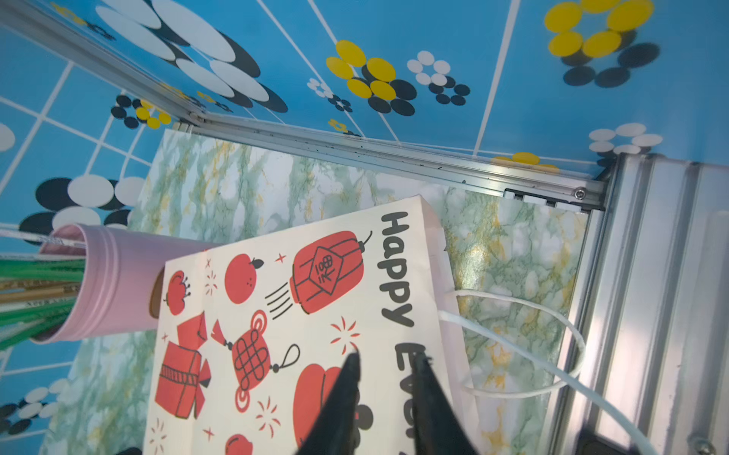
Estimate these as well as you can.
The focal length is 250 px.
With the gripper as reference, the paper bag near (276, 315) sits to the left.
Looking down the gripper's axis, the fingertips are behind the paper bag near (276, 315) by 8cm.
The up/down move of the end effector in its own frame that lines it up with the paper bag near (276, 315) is 5cm down.
